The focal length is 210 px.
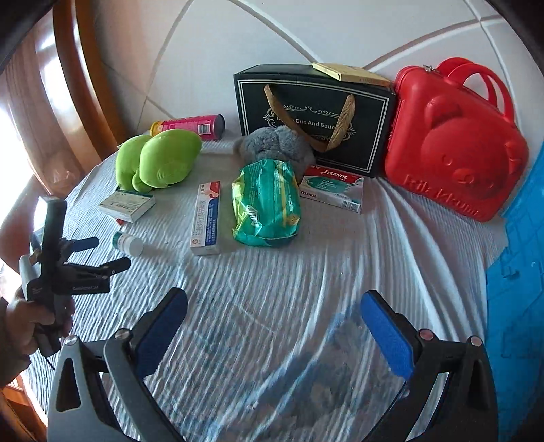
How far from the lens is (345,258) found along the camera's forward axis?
0.909 feet

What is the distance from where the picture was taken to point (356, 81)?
0.237m

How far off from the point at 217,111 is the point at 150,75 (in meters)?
0.278

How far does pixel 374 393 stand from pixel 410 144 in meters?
0.358

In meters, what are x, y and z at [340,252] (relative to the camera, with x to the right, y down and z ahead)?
(0.097, 0.031, 0.284)

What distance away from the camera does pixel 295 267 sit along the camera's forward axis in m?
0.276

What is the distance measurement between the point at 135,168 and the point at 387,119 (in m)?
0.474

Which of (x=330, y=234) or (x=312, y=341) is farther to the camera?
(x=330, y=234)

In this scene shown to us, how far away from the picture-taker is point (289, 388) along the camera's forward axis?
18.4 cm

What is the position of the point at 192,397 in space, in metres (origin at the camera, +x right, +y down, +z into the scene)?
(-0.095, 0.199, 0.176)

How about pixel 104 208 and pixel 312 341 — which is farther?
pixel 104 208

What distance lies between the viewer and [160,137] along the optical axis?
1.054 ft

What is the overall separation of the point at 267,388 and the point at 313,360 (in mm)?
62

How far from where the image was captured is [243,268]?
0.913ft

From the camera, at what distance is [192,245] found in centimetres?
27.7

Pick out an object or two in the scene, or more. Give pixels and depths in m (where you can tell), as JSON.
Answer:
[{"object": "green toy", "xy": [156, 160], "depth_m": 0.314}, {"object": "red case", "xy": [456, 143]}]

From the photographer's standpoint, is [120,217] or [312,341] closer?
[312,341]

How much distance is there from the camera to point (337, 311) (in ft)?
0.772
